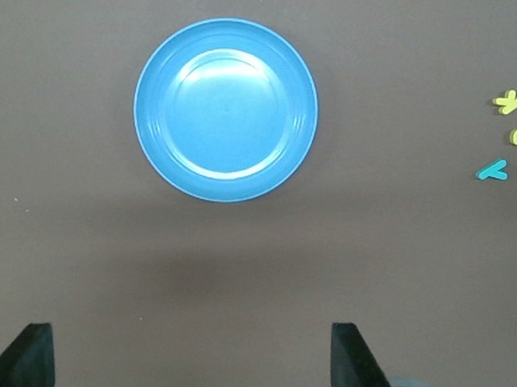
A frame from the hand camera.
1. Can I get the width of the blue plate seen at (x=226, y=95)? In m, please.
0.20 m
